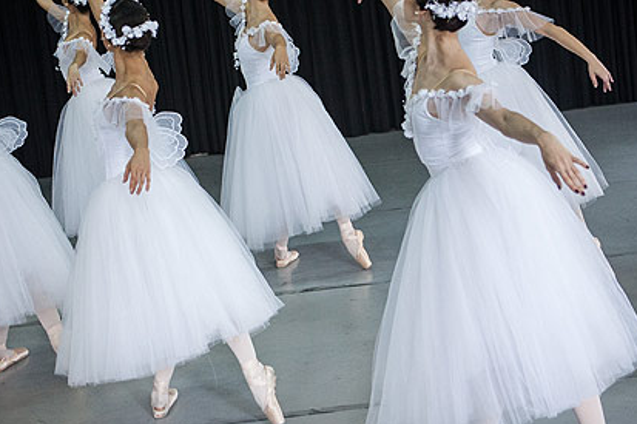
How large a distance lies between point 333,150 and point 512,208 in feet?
8.72

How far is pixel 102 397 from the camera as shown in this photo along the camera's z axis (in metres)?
3.98

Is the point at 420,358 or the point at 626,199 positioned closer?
the point at 420,358

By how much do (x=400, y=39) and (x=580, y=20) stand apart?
541cm

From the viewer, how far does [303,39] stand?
9.10 m

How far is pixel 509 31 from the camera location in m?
4.86

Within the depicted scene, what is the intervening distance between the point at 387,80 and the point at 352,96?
0.34m

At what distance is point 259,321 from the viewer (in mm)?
3449

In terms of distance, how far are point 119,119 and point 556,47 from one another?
19.9ft

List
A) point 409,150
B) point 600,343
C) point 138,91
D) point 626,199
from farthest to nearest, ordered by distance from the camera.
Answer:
point 409,150 > point 626,199 > point 138,91 > point 600,343

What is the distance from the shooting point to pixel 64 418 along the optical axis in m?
3.82

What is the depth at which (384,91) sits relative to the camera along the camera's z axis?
9060 millimetres

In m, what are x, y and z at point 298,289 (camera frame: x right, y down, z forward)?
(-0.09, 0.37, 4.93)

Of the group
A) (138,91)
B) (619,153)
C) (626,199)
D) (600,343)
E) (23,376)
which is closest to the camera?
(600,343)

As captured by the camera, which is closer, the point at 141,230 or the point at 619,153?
the point at 141,230

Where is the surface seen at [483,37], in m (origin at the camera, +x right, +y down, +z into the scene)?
(0.72, -0.76, 4.51)

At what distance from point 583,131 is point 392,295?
516 centimetres

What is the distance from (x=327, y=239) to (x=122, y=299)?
2420mm

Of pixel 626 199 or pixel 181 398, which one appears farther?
pixel 626 199

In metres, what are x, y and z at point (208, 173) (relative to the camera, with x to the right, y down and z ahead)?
(-0.87, -0.31, 8.28)

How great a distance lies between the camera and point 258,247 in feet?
17.3

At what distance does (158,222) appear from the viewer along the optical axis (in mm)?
3500

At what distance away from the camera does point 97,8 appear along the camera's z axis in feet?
18.1
